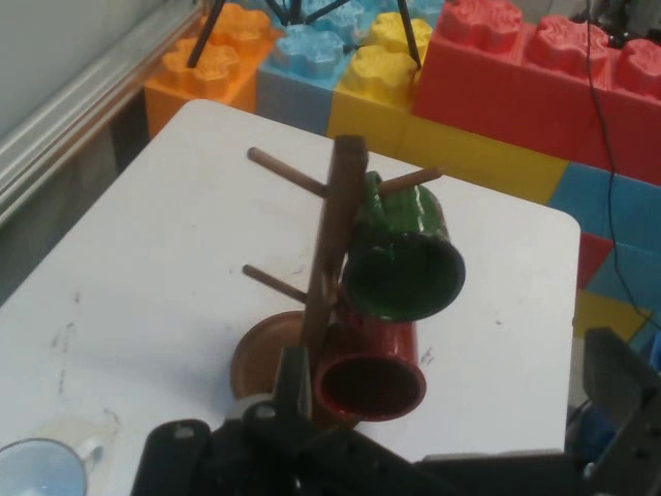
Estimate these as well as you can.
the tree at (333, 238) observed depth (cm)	46
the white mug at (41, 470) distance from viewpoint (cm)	50
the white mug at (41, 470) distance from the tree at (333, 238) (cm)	30
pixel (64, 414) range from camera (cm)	58
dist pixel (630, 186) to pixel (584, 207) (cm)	9
